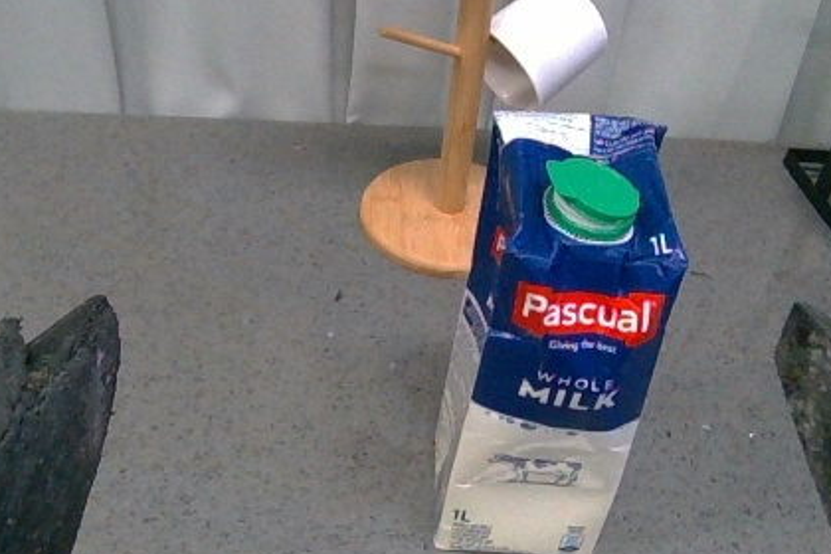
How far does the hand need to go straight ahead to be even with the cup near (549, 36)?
40.4 centimetres
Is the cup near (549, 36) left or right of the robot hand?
right
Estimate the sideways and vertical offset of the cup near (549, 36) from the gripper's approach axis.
right by 10.5 centimetres and down by 10.4 centimetres
